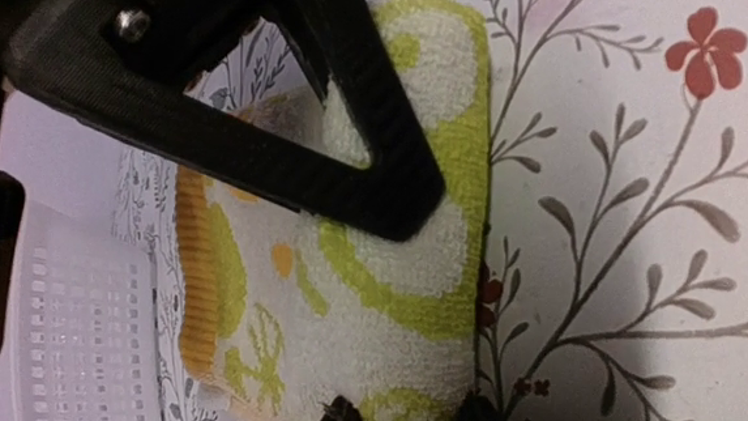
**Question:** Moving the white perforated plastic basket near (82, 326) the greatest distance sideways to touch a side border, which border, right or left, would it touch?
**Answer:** right

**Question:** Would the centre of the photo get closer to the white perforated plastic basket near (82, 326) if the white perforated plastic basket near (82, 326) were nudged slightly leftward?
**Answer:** no

